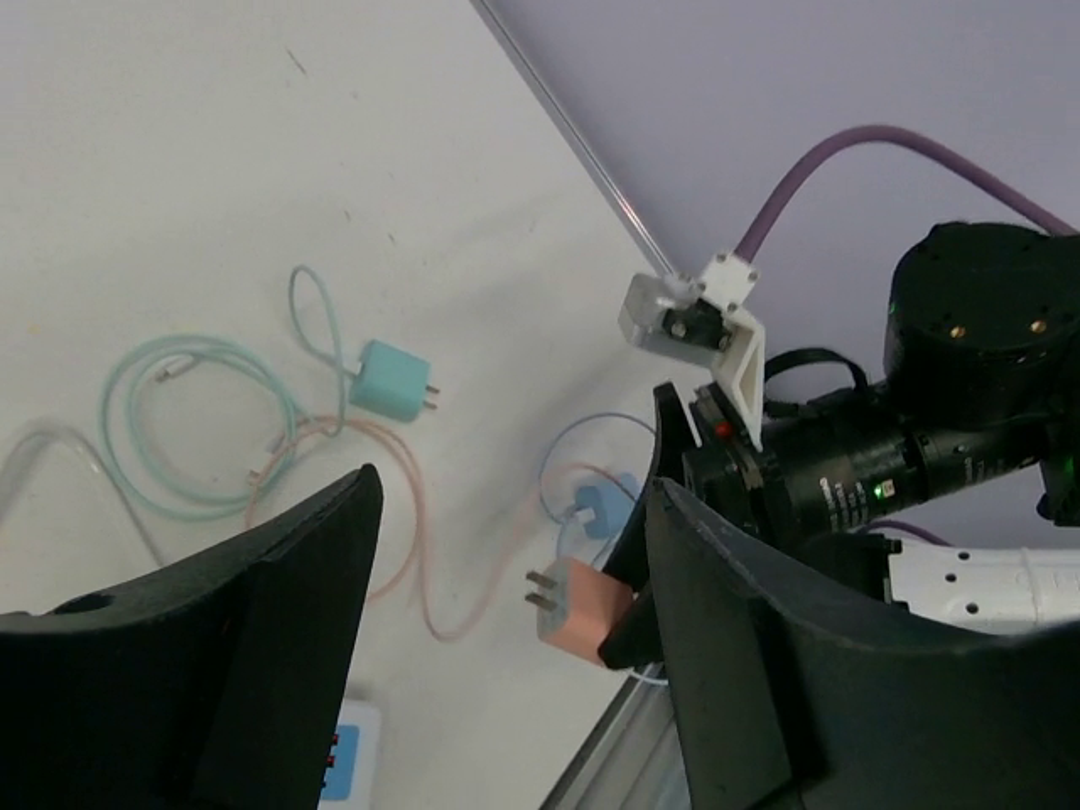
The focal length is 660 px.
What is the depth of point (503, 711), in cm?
42.6
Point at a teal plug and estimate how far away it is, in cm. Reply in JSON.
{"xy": [392, 388], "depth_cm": 42.9}
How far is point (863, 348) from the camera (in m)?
0.690
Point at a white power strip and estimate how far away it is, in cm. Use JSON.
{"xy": [350, 763], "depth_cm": 33.4}
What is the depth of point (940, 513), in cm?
73.3
